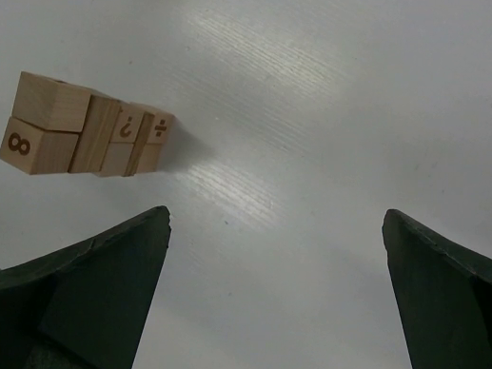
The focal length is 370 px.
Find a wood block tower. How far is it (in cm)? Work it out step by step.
Position in the image: (69, 128)
Endpoints: (76, 172), (98, 91)
Size in the image = sqrt((98 - 76)**2 + (172 - 91)**2) = 84 px
Physical size ~ 6.1 cm
Distance from the camera = focal length * physical size / size in the image = 370 * 6.1 / 84 = 26.9 cm
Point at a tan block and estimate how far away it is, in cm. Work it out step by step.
Position in the image: (36, 150)
Endpoints: (31, 174), (42, 129)
Size in the image = sqrt((42 - 31)**2 + (174 - 129)**2) = 46 px
Physical size ~ 3.0 cm
Distance from the camera = focal length * physical size / size in the image = 370 * 3.0 / 46 = 24.1 cm
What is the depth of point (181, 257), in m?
0.36
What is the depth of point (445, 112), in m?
0.30
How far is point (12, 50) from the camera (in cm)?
40.2
